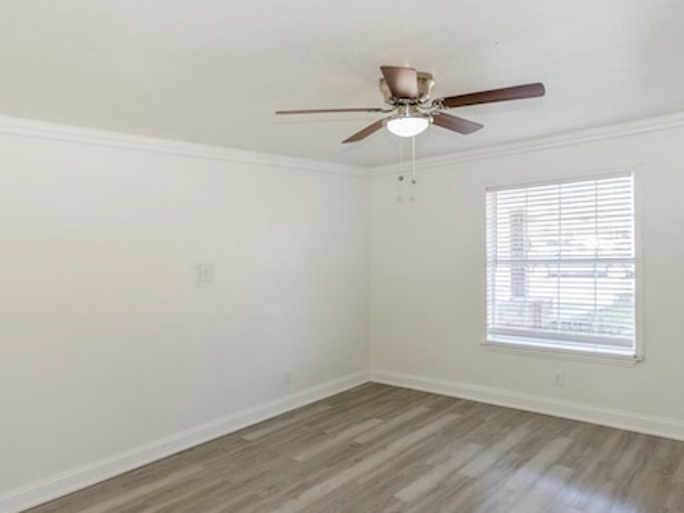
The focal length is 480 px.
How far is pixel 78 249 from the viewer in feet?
11.0

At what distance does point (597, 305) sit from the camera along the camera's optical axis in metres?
3.79

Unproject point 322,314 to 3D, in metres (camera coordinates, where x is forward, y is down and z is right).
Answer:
(4.91, 0.60, -0.18)

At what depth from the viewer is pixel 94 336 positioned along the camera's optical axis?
11.2ft

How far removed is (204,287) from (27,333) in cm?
121

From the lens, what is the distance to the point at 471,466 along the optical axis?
315 cm

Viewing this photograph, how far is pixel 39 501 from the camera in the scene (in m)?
3.09

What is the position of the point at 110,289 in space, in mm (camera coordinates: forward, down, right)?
(3496, 235, -1571)

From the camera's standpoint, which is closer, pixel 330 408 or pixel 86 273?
pixel 86 273

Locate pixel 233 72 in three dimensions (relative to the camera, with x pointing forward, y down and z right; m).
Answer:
(2.49, -0.90, -0.52)

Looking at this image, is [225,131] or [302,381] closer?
[225,131]

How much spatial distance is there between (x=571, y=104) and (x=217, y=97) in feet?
7.13

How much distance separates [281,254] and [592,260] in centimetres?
271

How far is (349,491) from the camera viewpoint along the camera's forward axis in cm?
293

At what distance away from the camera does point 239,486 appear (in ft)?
10.2

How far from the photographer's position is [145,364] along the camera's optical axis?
3643 millimetres

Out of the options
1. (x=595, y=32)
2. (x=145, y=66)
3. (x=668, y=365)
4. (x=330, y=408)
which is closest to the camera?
(x=595, y=32)

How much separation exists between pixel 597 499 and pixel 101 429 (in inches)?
127

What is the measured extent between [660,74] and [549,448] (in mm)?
2541

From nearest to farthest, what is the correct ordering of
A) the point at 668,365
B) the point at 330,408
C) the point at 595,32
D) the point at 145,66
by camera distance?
the point at 595,32
the point at 145,66
the point at 668,365
the point at 330,408

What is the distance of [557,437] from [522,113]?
242 centimetres

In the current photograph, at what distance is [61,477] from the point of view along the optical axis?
3203mm

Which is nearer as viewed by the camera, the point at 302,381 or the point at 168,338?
the point at 168,338
